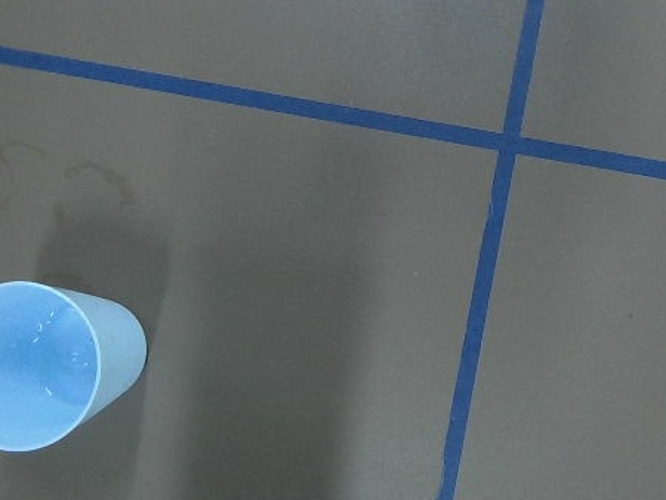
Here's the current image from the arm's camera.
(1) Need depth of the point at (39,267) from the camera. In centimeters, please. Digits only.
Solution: 40.9
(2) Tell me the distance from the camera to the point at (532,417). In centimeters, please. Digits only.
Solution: 37.5
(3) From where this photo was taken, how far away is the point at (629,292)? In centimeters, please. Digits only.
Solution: 37.1
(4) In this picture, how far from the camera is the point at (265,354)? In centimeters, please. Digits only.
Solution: 39.2
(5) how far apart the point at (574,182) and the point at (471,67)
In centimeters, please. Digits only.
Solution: 8.8
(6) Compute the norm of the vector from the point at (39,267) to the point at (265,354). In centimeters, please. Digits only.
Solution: 14.2
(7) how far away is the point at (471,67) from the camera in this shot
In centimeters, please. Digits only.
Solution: 38.6
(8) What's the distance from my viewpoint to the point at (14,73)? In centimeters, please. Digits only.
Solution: 41.6
